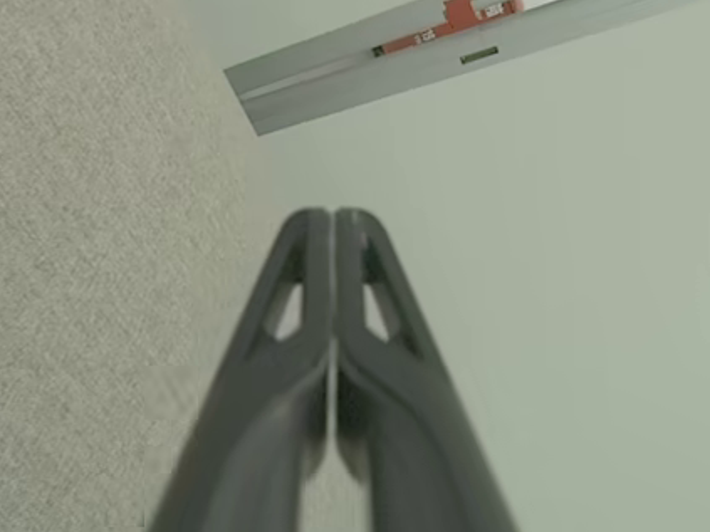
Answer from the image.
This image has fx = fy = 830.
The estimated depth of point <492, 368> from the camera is 996 mm.
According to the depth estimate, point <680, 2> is 722 mm from the camera.
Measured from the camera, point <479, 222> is 871 mm away.
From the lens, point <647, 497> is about 1118 mm away.
